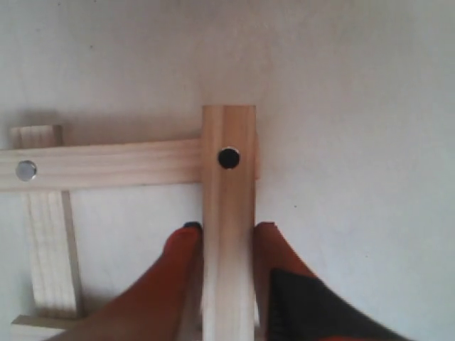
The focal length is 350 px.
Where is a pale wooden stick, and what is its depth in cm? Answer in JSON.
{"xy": [228, 126], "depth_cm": 10.3}
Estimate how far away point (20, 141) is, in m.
0.132
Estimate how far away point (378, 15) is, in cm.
12.8
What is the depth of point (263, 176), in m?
0.138
